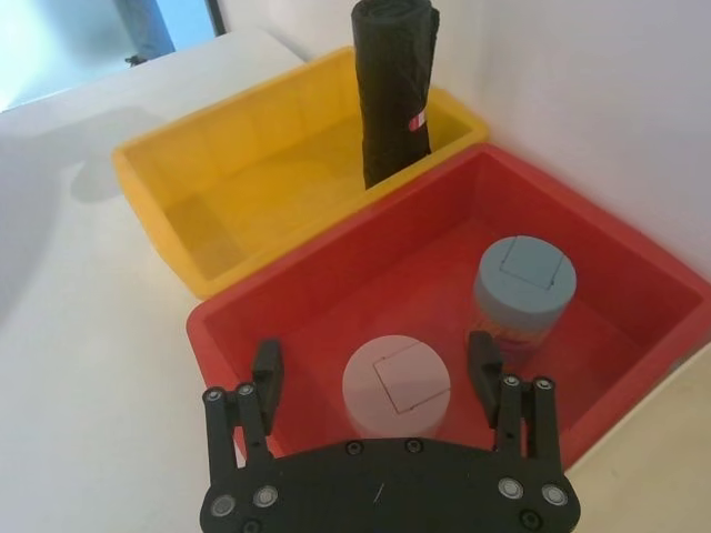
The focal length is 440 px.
Find the distance between the spot at pixel x=647, y=283 and the camera. Give it in inches. Tell me briefly.
Approximately 9.9 in.

Find the distance between the spot at pixel x=250, y=194 and the camera. Give it in inches. Tell me briefly.
Approximately 15.6 in.

Find the distance between the spot at pixel x=282, y=110 and the camera. Give it in inches. Tell me briefly.
Approximately 15.8 in.

Find the distance between the spot at pixel x=531, y=179 and the camera. Give it in inches. Tell me briefly.
Approximately 11.4 in.

Find the distance between the spot at pixel x=136, y=110 and the camera. Give it in inches. Tell me briefly.
Approximately 19.3 in.

Find the distance between the spot at pixel x=166, y=347 and the camera. Give it in inches. Tell me briefly.
Approximately 12.3 in.

How far away from the viewer does the spot at pixel x=146, y=295 sit? Give it in inches. Tell me briefly.
Approximately 13.3 in.

If you stretched a string from the spot at pixel x=282, y=110 straight to the spot at pixel x=146, y=295, how long would it be? Give it in inches. Answer in a sentence.
My estimate is 7.9 in.

